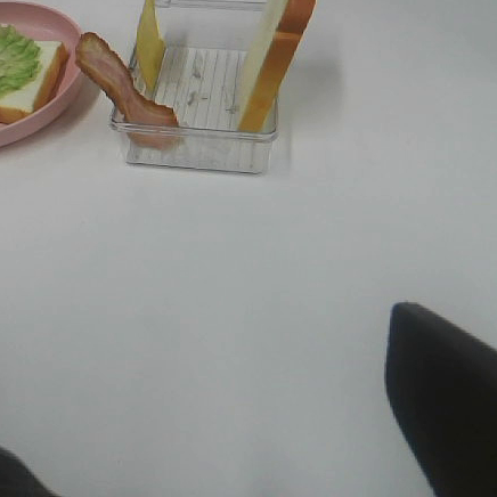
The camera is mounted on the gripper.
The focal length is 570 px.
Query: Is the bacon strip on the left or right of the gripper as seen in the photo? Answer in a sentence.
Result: Aligning the TCP with the bacon strip requires a shift to the left.
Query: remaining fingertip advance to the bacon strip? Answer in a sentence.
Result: Moving straight along its axis, the tool tip reaches the level of the bacon strip after 348 mm.
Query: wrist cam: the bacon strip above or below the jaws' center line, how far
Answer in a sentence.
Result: The gripper-frame vertical offset from the gripper line to the bacon strip comes out to 18 mm up.
